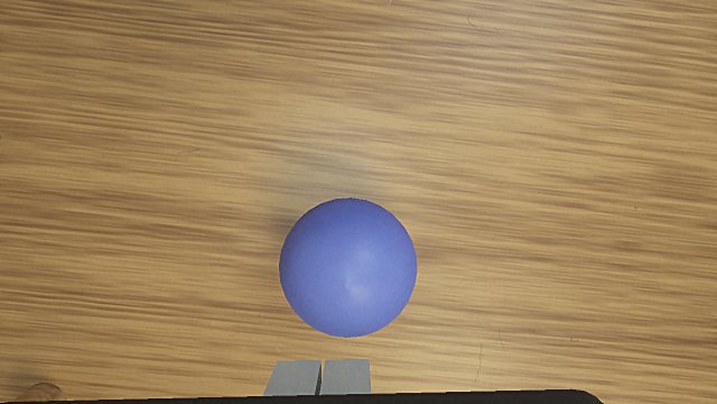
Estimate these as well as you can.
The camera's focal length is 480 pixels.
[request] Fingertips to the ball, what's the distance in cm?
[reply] 9.6 centimetres.
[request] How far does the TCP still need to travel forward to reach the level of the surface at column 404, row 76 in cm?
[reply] 16.5 centimetres.
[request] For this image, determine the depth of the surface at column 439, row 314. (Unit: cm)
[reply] 30.5 centimetres.
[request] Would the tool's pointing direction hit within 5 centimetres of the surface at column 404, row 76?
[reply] No.
